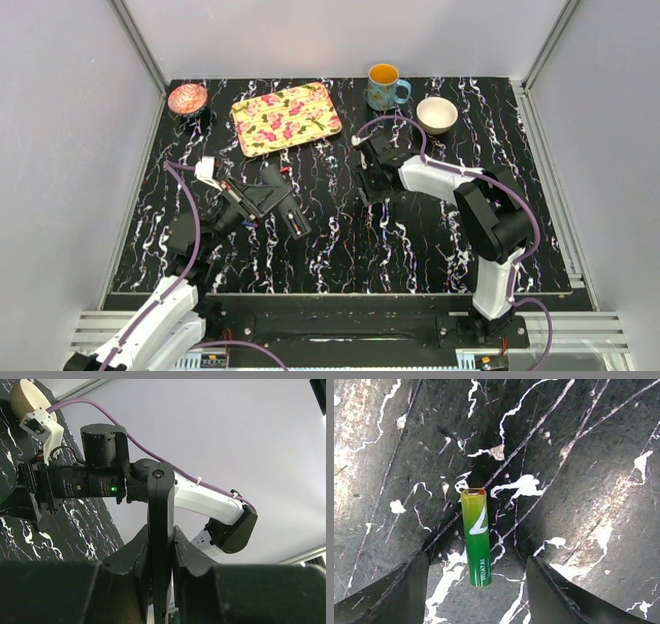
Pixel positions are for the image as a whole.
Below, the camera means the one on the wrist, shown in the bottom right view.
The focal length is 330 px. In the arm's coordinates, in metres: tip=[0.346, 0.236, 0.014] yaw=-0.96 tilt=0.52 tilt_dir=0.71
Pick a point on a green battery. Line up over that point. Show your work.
Green battery: at (475, 527)
Where the gripper would land: (474, 565)
Offset right in the picture ≈ 0.001 m
Offset up in the picture ≈ 0.021 m
Picture right, in the arm's axes = (cos(yaw), sin(yaw)) = (cos(-0.96), sin(-0.96)) = (0.574, -0.819)
Picture up, in the arm's axes = (-sin(yaw), cos(yaw)) = (0.819, 0.574)
Move = offset right × picture right + offset up × picture up = 0.001 × (0.574, -0.819) + 0.021 × (0.819, 0.574) = (0.018, 0.011) m
Goal = tip + move = (0.346, 0.236) + (0.018, 0.011) = (0.364, 0.247) m
Distance to move = √(0.018² + 0.011²) = 0.021 m
Lined up already (within 0.02 m)? 0.021 ≥ 0.02, so no
